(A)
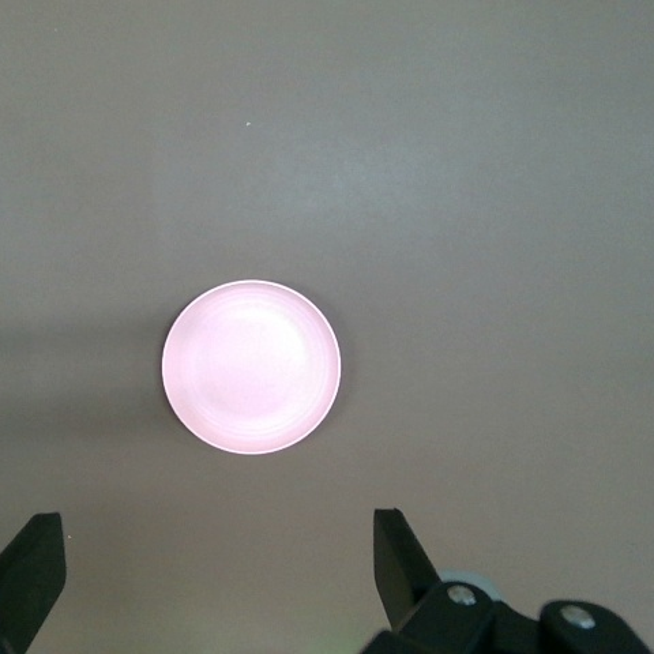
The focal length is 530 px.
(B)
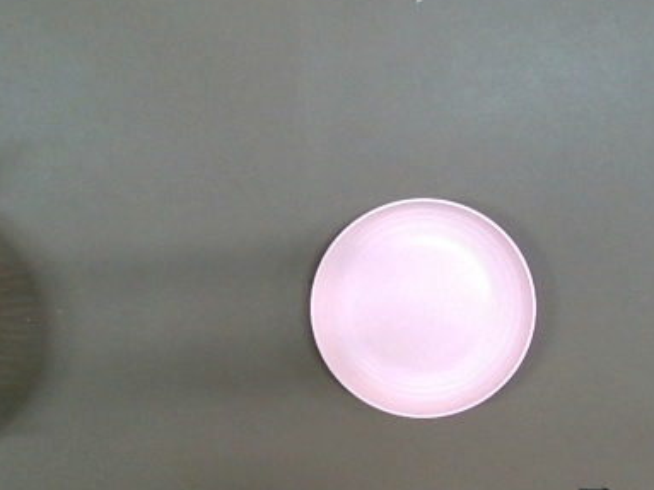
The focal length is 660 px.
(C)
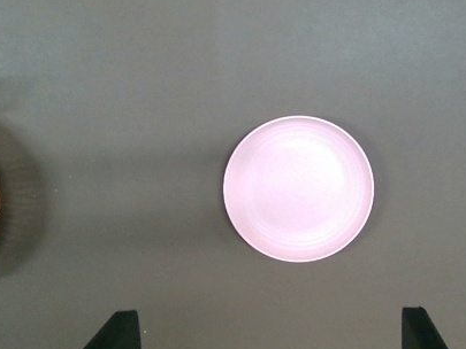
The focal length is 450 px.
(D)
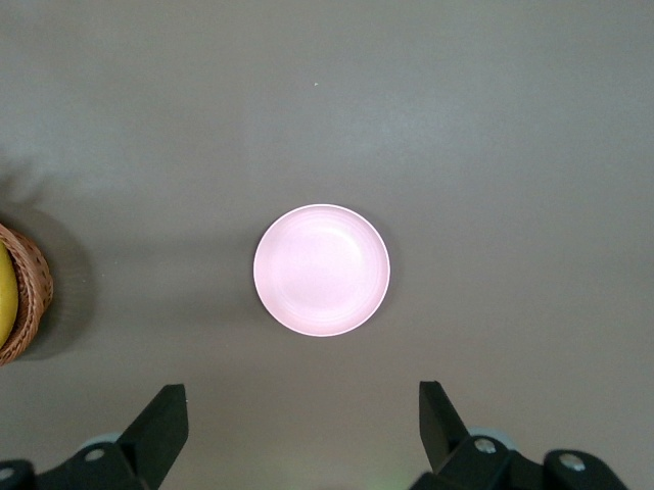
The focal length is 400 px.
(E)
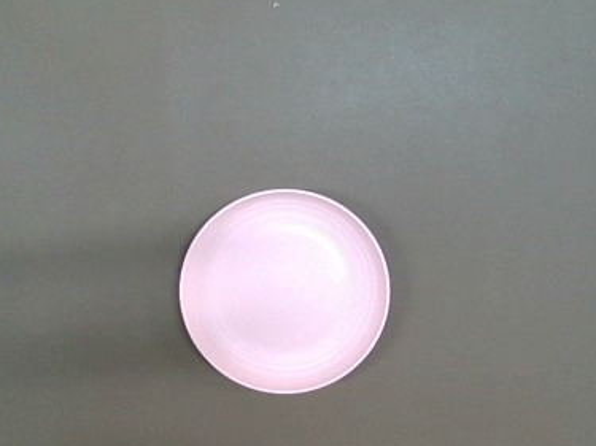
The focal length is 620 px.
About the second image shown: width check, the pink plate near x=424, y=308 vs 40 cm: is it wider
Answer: No
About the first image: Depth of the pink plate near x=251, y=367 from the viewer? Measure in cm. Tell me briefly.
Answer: It's roughly 59.7 cm from the lens.
